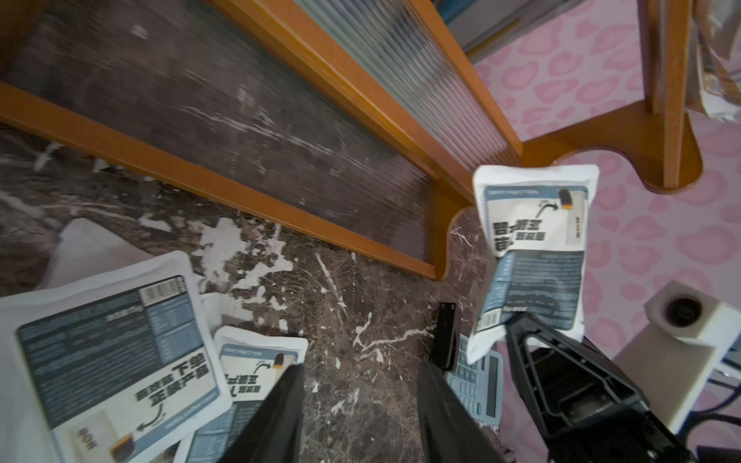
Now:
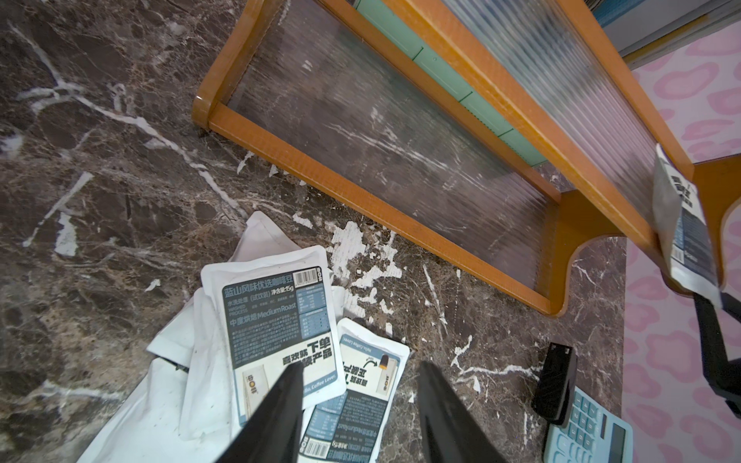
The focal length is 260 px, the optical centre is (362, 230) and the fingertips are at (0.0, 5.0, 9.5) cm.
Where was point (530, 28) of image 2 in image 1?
[386, 26]
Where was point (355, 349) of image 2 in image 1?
[241, 357]
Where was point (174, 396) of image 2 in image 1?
out of view
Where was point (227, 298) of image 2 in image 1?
[26, 340]
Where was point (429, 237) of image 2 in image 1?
[317, 225]
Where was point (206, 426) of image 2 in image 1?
out of view
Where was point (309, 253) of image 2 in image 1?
[164, 262]
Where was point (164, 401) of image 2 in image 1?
out of view
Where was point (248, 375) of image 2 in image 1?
[79, 430]
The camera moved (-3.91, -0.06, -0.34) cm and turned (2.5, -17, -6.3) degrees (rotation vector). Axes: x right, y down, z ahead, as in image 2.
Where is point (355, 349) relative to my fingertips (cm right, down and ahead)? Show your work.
In image 1: (241, 357)
Lens distortion: small
Corrected for the turn = (241, 357) rotated by (-2.5, 17, 6.3) degrees = (312, 350)
Parallax in x = 312 - 355 = -43 px
Pixels from centre = 312 - 362 = -50 px
Depth = (focal length × move right - pixels from centre × move ahead) / parallax = (260 × (-3.91) - (-50) × (-0.34)) / (-43) = (-1016.6 - 17) / (-43) = -1033.6 / (-43) = 24.0 cm
Right of the camera ≈ -0.6 cm
Down from the camera ≈ 10.2 cm
From the fingertips = (right, down, depth) - fingertips = (-0.6, 10.2, 24.0) - (0.0, 5.0, 9.5) = (-0.6, 5.2, 14.5) cm
Between the fingers? no
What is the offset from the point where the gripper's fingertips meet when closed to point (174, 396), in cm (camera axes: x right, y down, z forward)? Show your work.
In image 1: out of view, so can't triangulate
Estimated depth ≈ 18.6 cm
Right of the camera ≈ -13.4 cm
Down from the camera ≈ 11.2 cm
From the fingertips = (right, down, depth) - fingertips = (-13.4, 11.2, 18.6) - (0.0, 5.0, 9.5) = (-13.4, 6.2, 9.1) cm
Between the fingers? no
